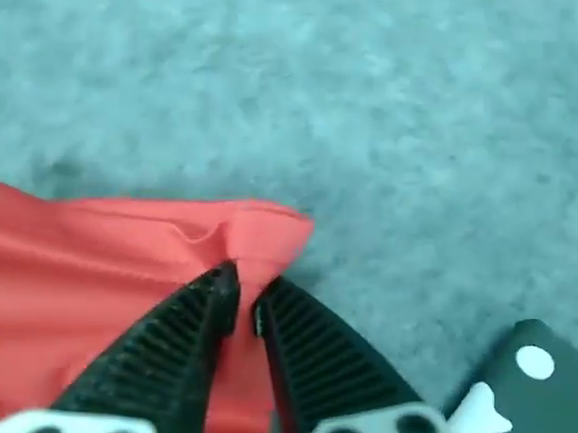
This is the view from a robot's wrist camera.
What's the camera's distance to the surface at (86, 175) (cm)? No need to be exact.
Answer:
Close to 14 centimetres.
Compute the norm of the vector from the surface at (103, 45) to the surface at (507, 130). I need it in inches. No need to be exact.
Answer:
It comes to 5 inches.
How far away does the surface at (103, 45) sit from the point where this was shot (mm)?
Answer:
It's about 136 millimetres away.
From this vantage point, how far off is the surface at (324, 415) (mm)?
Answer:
It's 83 millimetres away.
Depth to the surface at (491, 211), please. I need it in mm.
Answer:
Around 165 millimetres.
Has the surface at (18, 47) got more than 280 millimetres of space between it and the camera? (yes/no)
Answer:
no
